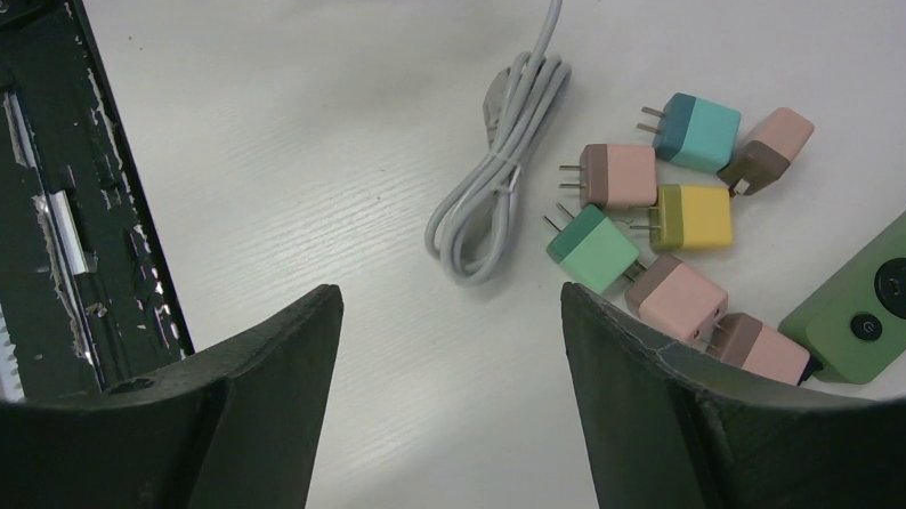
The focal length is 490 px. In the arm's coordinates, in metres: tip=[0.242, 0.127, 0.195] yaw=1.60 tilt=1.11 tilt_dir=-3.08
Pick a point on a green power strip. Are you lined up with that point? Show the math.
Green power strip: pixel (871, 309)
Spot straight below the gripper: (467, 324)
Offset right in the image ≈ 0.239 m
Offset up in the image ≈ 0.006 m
Image right, in the arm's axes = (cos(yaw), sin(yaw)) = (cos(1.60), sin(1.60)) = (-0.029, 1.000)
Image up, in the arm's axes = (-sin(yaw), cos(yaw)) = (-1.000, -0.029)
Move = offset right × image right + offset up × image up = 0.239 × (-0.029, 1.000) + 0.006 × (-1.000, -0.029) = (-0.013, 0.239) m
New position = tip + move = (0.242, 0.127) + (-0.013, 0.239) = (0.229, 0.366) m
Length of the move = √((-0.013)² + 0.239²) = 0.239 m
Lined up (within 0.02 m)? 0.239 ≥ 0.02, so no
